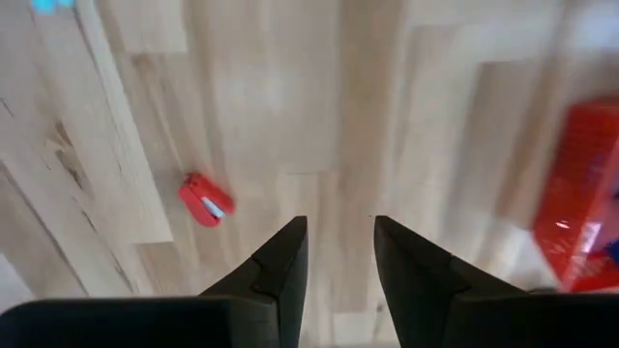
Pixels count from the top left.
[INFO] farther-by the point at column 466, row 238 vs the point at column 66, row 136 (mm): 83
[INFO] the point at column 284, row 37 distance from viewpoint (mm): 184
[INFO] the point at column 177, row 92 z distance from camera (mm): 194
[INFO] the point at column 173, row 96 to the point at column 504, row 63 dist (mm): 214
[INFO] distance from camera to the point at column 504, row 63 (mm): 203
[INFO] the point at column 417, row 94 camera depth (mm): 209
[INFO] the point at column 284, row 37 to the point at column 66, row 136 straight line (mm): 157
